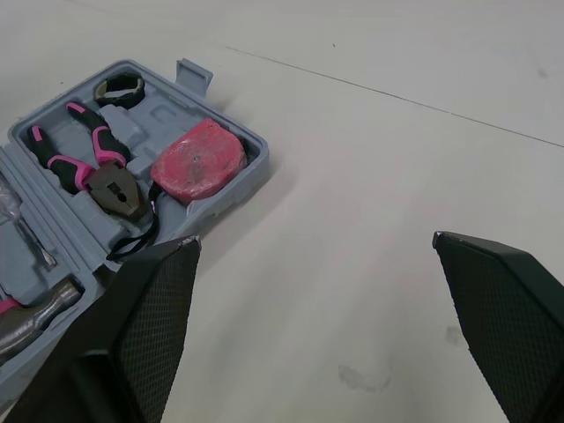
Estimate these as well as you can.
Which of the spot at pixel x=327, y=284 and the spot at pixel x=300, y=186 is at the front, depth-wise? -> spot at pixel x=327, y=284
What's the camera depth reading for the spot at pixel x=241, y=211? Report lengths in inches. Number only. -> 8.4
Estimate the distance from the camera to the red tape measure at x=196, y=160. Report lengths in inches. Number only. -> 8.6
